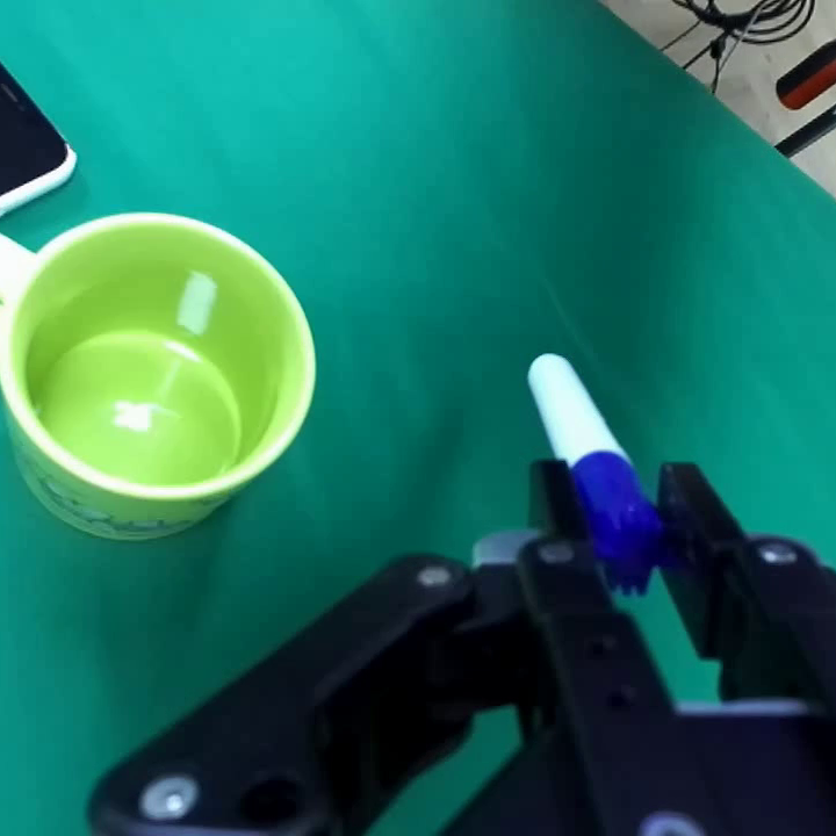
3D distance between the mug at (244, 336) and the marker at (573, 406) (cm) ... 14
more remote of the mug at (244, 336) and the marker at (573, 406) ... mug
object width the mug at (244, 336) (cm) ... 8
